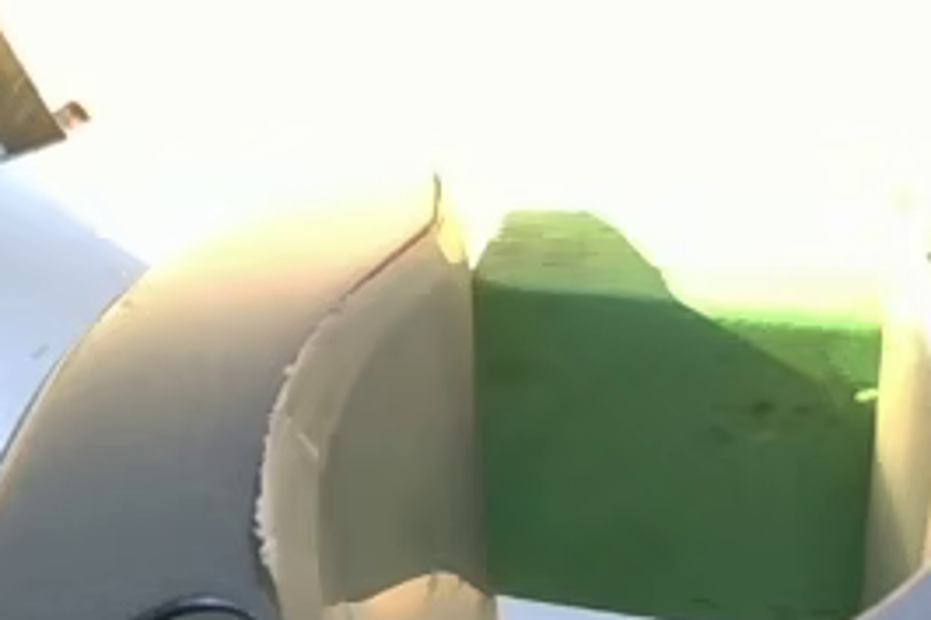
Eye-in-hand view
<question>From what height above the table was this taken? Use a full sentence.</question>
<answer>The camera is 249 millimetres above the table.</answer>
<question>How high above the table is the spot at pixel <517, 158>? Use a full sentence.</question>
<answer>Relative to the table, the height of the spot at pixel <517, 158> is 0 millimetres.</answer>
